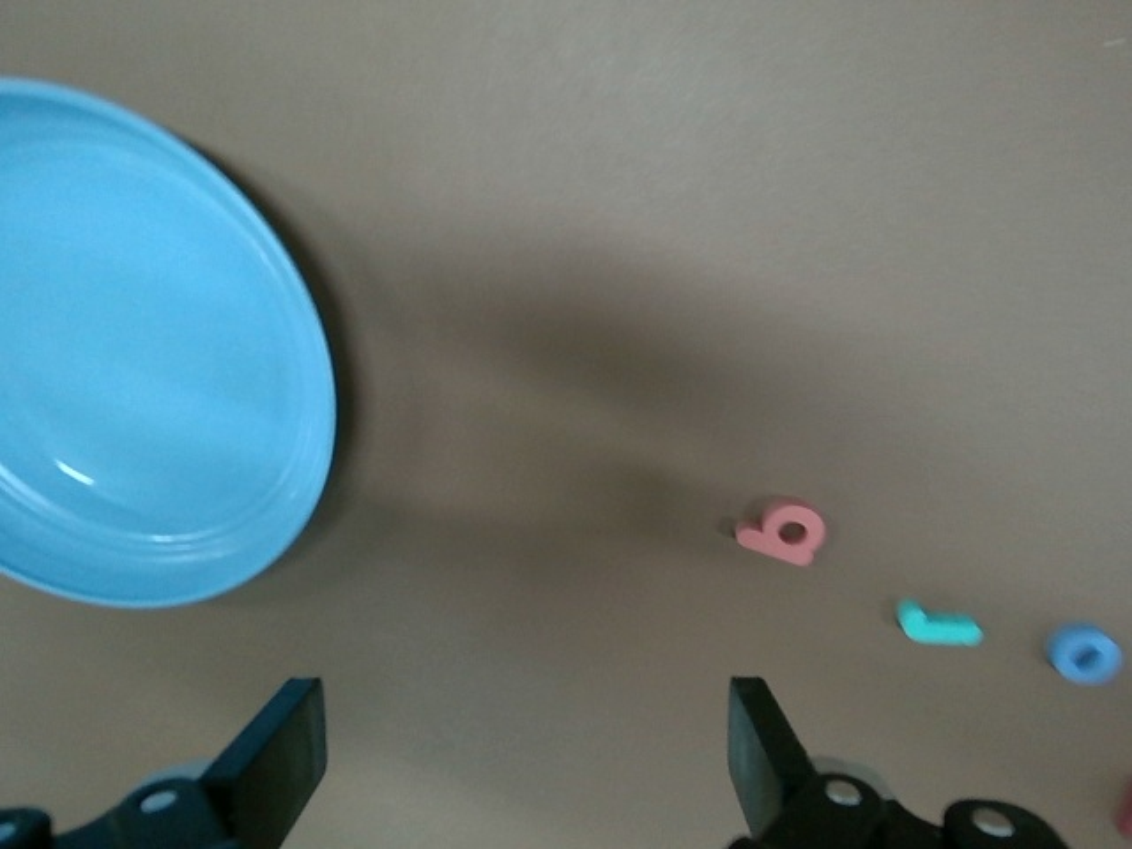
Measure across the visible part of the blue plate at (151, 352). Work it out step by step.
Physical size ≈ 18.6 cm
Opposite edges: (168, 133), (168, 605)
Apparent size = 605 − 133 = 472 px
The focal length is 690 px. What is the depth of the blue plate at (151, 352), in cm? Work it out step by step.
Distance = focal length × physical size / apparent size = 690 × 18.6 / 472 = 27.2 cm
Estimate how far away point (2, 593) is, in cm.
31.9
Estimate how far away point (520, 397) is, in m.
0.272
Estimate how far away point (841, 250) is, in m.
0.247
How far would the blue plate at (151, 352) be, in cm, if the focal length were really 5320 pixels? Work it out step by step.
Distance = focal length × physical size / apparent size = 5320 × 18.6 / 472 = 209.6 cm
